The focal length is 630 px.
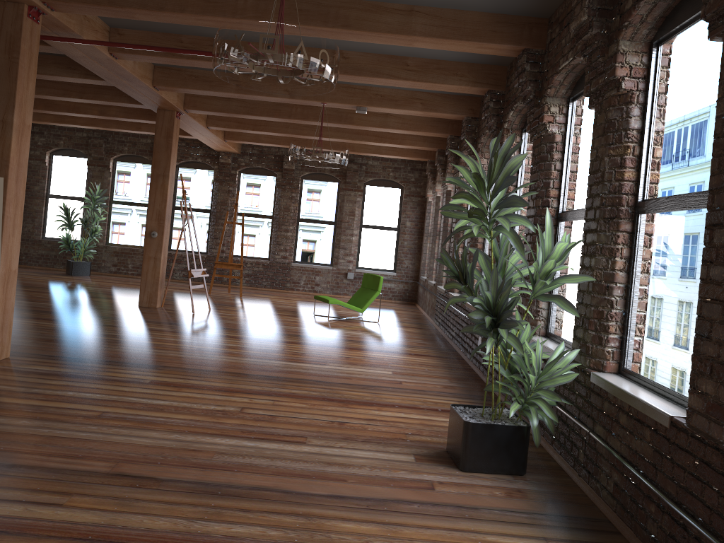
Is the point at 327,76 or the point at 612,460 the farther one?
the point at 327,76

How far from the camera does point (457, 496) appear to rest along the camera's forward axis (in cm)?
342

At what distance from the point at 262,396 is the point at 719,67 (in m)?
3.89

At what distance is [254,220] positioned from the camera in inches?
580

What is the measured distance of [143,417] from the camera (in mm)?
4273

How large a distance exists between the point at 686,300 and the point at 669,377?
42 cm

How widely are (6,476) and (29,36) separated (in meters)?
3.91

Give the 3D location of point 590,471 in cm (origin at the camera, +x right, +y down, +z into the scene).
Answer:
(135, 135, 370)

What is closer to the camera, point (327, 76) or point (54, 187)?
point (327, 76)

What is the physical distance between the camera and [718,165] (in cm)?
264

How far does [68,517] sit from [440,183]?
34.5 feet

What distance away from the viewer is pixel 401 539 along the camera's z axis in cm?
286

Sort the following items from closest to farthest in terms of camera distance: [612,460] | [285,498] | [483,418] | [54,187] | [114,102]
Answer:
1. [285,498]
2. [612,460]
3. [483,418]
4. [114,102]
5. [54,187]

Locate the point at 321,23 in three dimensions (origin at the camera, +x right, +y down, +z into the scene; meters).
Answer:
(-0.35, -1.87, 5.34)

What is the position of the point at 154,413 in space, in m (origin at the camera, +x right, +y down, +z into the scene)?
(-1.45, 1.20, 4.39)

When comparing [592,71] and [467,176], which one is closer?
[467,176]

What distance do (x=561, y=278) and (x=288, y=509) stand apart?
1.99 meters

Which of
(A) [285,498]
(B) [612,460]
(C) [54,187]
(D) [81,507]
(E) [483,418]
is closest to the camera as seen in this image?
(D) [81,507]

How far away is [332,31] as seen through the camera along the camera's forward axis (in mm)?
5418

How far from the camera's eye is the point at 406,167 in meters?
14.6

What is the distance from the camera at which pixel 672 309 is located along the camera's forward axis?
3.25 meters

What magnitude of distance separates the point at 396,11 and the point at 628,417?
3725 mm

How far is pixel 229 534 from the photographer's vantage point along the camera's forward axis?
2750 millimetres
